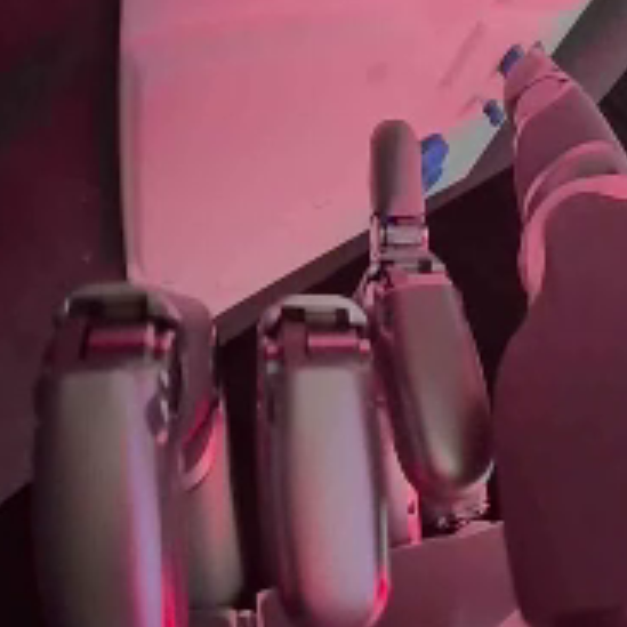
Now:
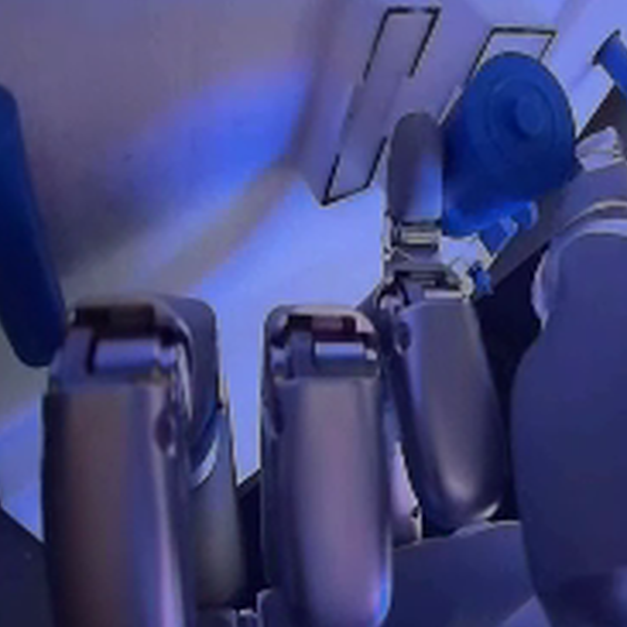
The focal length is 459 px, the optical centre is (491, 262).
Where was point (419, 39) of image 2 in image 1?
out of view
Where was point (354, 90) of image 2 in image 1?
out of view
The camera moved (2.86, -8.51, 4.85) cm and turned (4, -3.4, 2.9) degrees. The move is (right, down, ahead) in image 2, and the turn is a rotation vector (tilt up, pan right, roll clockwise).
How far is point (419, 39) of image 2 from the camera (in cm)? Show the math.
Same point in image 1: out of view, so can't triangulate
Depth by eye ~ 10.9 cm
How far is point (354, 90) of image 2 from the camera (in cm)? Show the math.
Same point in image 1: out of view, so can't triangulate
Depth by eye ~ 10.5 cm
